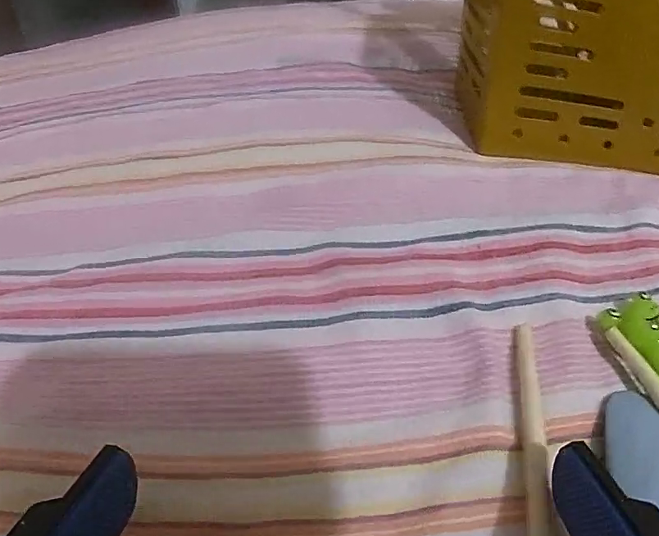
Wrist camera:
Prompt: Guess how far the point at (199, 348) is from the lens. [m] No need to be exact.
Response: 0.14 m

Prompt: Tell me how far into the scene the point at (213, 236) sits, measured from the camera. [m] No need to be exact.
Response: 0.18 m

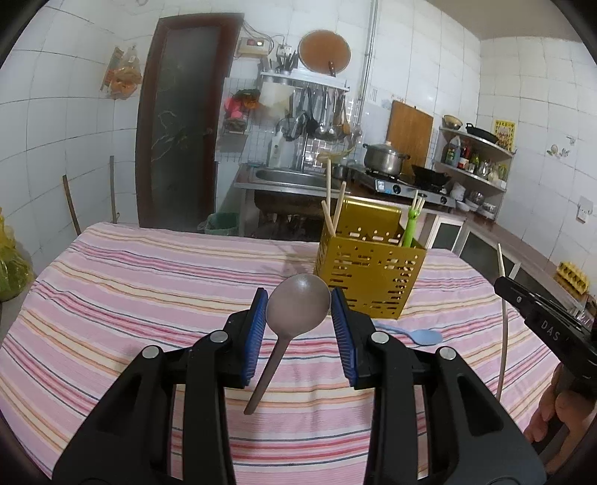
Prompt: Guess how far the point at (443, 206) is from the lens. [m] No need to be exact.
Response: 1.35 m

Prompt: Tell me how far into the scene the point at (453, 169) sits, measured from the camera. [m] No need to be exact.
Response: 1.55 m

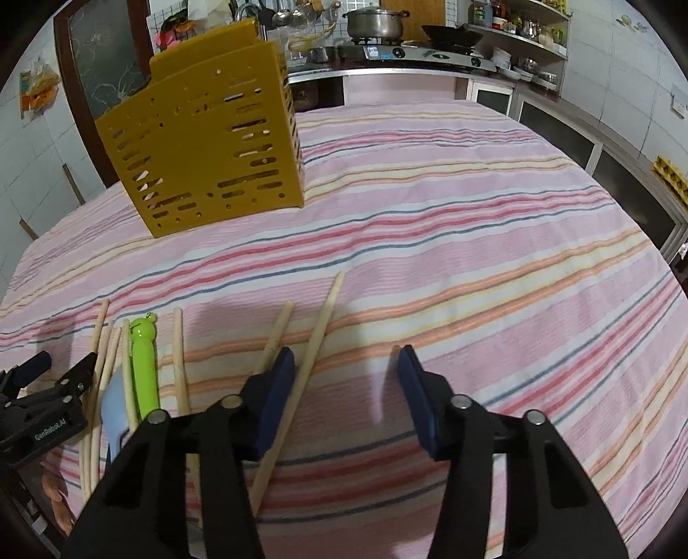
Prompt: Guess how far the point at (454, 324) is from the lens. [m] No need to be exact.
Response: 0.13 m

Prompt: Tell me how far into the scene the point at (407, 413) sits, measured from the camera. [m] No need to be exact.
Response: 0.11 m

